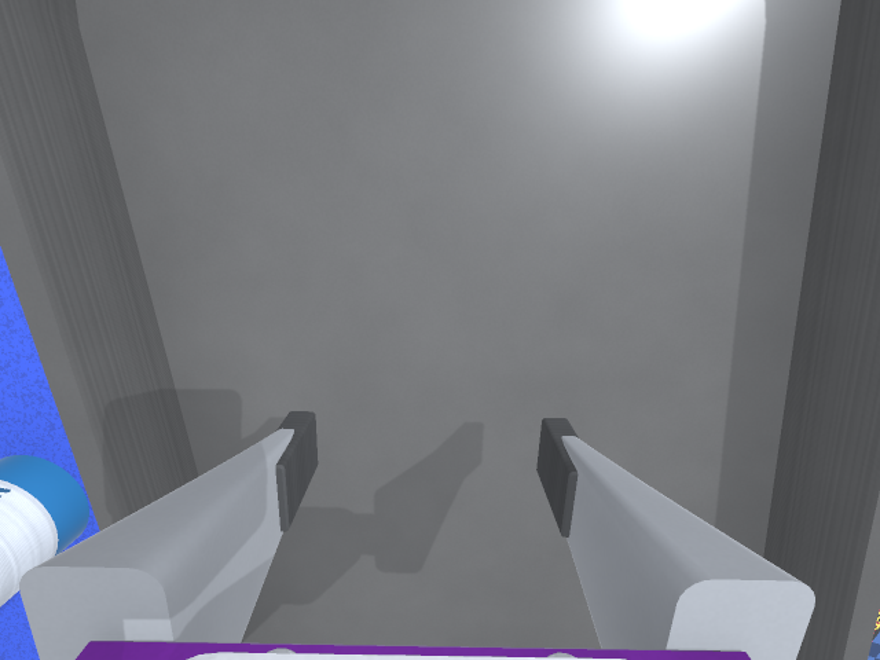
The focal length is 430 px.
forward gap from fingertips along the tool axis to the spot at (791, 54)	35 millimeters
the tray at (461, 282) L/R of the gripper	right
the spot at (426, 261) relative offset (hand frame)	left 1 millimeter; up 46 millimeters; forward 37 millimeters
the tray at (461, 282) approach depth from fingertips	36 millimeters
fingertip-to-spot at (462, 563) displacement	right 13 millimeters; down 77 millimeters; forward 35 millimeters
sideways alignment to the spot at (791, 54)	right 107 millimeters
